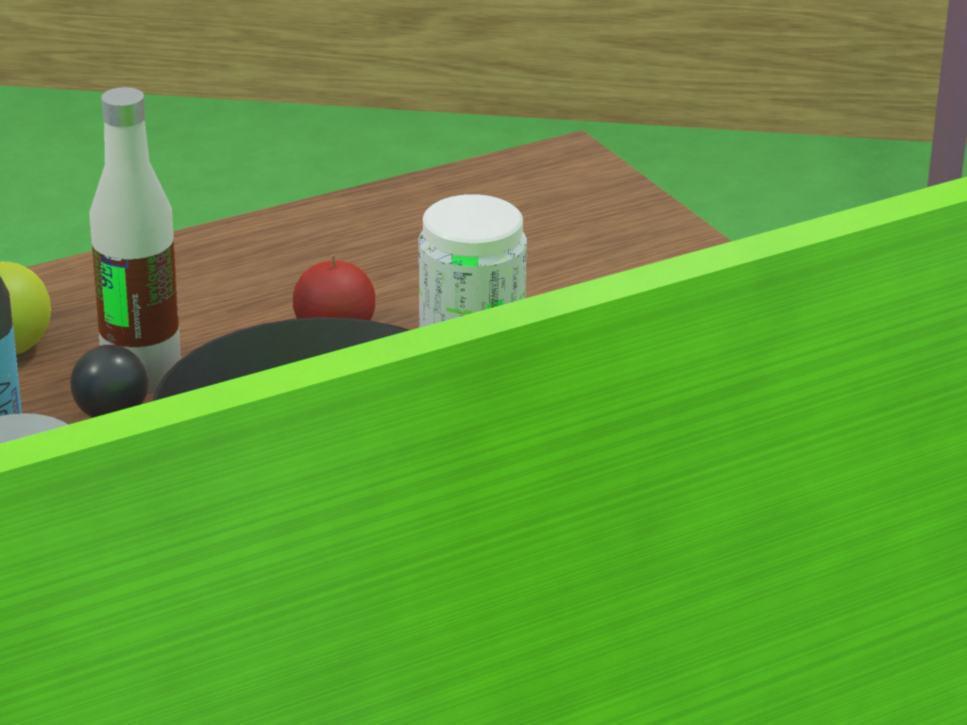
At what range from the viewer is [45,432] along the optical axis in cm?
104.4

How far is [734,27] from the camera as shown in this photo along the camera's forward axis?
4.325 meters

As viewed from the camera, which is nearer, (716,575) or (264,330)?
(716,575)

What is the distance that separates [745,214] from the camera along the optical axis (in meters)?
4.155

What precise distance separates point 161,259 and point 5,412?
0.170 m

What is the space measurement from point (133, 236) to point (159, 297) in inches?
2.26

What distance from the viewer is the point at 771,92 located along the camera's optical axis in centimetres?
438.0

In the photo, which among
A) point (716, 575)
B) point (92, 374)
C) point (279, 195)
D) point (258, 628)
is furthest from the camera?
point (279, 195)

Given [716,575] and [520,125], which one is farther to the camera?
[520,125]

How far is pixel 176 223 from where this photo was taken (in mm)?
4107

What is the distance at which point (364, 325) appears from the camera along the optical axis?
189.5cm

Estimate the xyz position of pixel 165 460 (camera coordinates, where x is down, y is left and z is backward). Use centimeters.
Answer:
(4.1, 13.4, -105.8)

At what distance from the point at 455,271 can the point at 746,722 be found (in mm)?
602

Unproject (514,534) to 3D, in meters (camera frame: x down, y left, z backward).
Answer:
(0.081, -0.014, -1.182)

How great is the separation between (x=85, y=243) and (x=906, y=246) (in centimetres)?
294.9

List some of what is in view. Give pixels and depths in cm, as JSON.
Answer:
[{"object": "ball", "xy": [108, 380], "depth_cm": 181.9}]

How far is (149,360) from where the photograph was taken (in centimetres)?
187.7

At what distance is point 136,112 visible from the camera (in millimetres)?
1790
